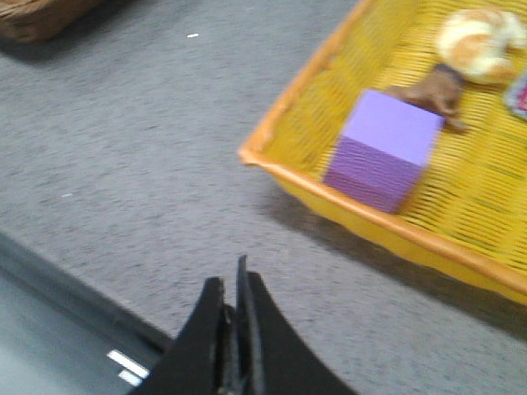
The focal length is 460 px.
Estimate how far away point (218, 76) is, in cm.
47.9
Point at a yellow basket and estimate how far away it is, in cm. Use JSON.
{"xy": [459, 224], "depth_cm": 35.7}
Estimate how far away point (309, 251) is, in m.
0.35
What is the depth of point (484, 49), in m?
0.43
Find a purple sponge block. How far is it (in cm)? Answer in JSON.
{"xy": [381, 159], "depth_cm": 31.9}
